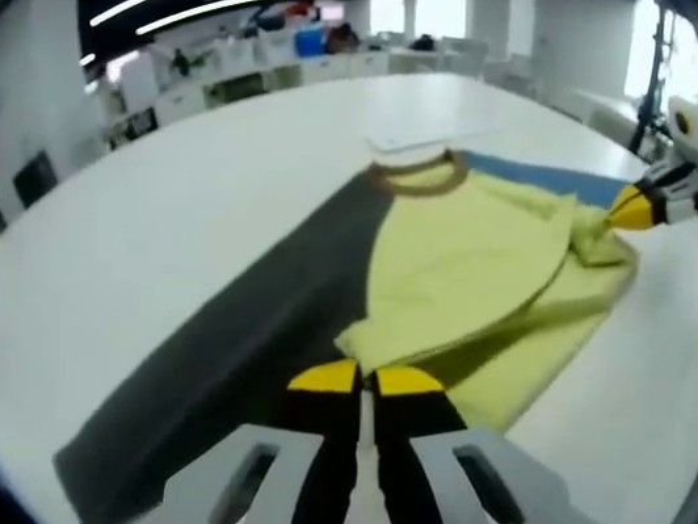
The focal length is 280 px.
Which one is closer up, the white table at (167, 212) or point (520, 147)? Format: JSON
Answer:
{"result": "white table at (167, 212)"}
Find the distance between point (243, 405) and the camera. Give it in m. Format: JSON
Answer:
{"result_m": 0.15}
i need the depth for point (357, 15)
Give it in m. Format: JSON
Answer:
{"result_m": 3.72}
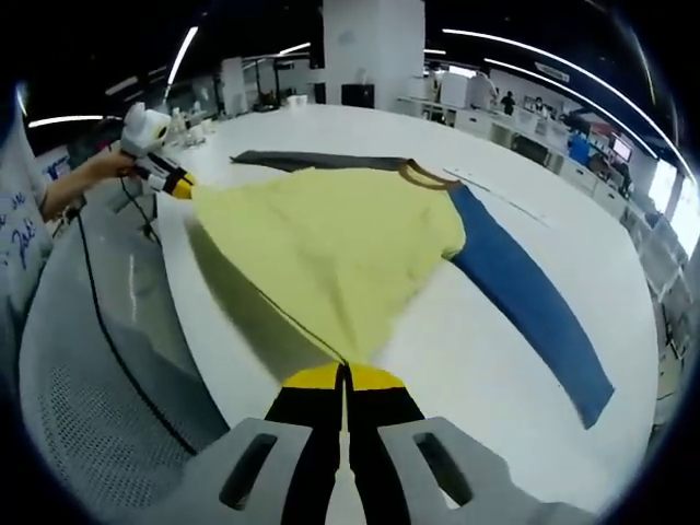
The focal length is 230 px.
Which one is closer up, point (431, 116) or the thin white strip at (499, 197)? Format: JSON
Answer:
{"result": "thin white strip at (499, 197)"}
Find the distance between point (480, 358) and the camera. Give it in m. Format: JSON
Answer:
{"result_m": 0.18}
i need the depth for point (461, 351)
Give it in m. Format: JSON
Answer:
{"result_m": 0.18}
